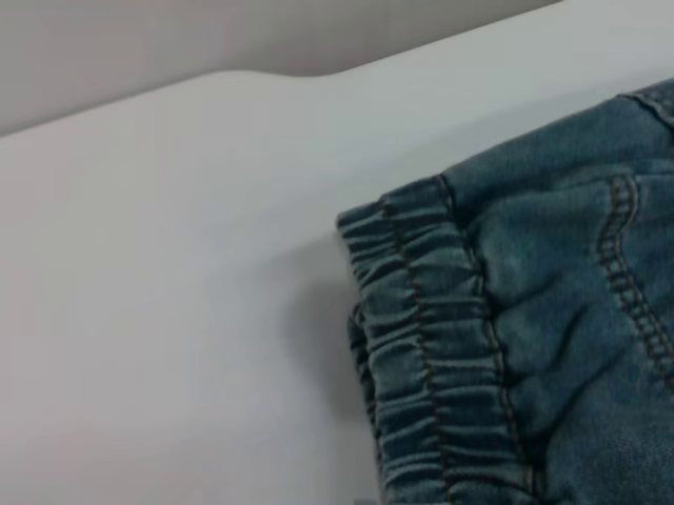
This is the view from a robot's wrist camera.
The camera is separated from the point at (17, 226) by 264 mm.
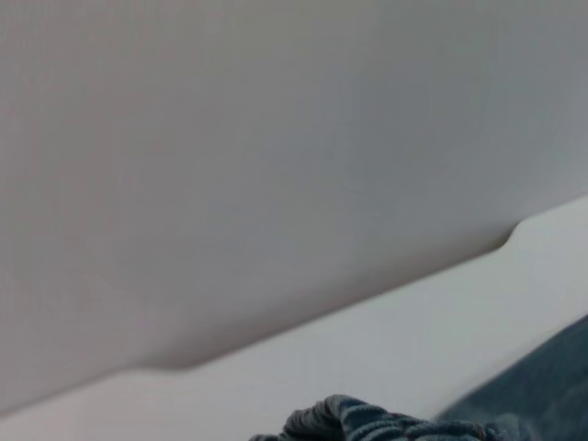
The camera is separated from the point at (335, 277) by 495 mm.
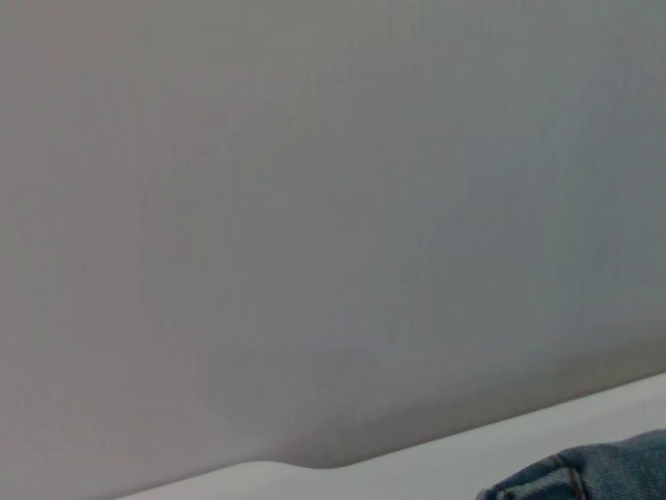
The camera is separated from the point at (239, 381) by 356 mm.
